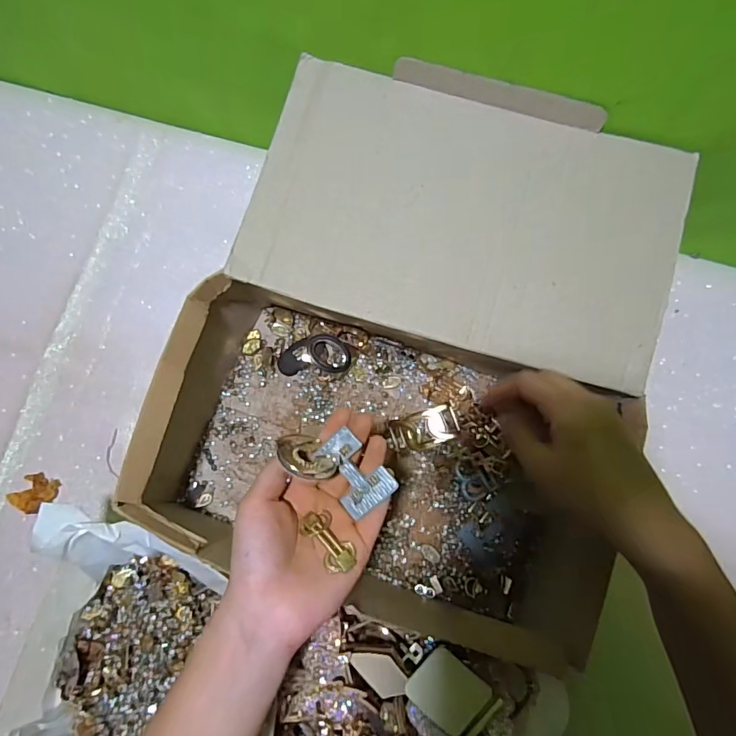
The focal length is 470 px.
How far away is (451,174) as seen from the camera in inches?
14.13

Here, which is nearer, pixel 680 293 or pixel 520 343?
pixel 520 343

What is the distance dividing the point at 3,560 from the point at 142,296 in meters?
0.261

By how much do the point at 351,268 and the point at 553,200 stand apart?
16.1 centimetres

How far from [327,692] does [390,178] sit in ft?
1.244

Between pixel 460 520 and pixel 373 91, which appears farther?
pixel 460 520

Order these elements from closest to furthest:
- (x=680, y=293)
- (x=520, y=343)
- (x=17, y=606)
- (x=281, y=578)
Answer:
(x=281, y=578) < (x=520, y=343) < (x=17, y=606) < (x=680, y=293)

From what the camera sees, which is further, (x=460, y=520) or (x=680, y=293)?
(x=680, y=293)

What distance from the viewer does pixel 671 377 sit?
1.505 feet

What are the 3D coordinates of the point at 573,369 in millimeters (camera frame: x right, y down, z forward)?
(150, 1, 343)

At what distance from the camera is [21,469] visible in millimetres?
420

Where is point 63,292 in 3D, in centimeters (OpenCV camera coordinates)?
(-29.5, -7.3, 45.5)

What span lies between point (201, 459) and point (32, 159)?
0.359m

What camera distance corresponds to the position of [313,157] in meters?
0.366

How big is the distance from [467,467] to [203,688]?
258 millimetres

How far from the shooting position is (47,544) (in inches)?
12.76

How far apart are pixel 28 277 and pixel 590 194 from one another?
1.682ft

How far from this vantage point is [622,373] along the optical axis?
0.337 m

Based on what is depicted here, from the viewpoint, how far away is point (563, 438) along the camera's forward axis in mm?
261

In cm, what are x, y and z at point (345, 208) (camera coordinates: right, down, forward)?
(-1.7, -12.3, 36.1)

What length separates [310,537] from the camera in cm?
29.5

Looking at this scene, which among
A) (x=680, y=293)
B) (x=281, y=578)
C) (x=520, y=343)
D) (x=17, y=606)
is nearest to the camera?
(x=281, y=578)

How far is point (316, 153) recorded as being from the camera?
0.366m
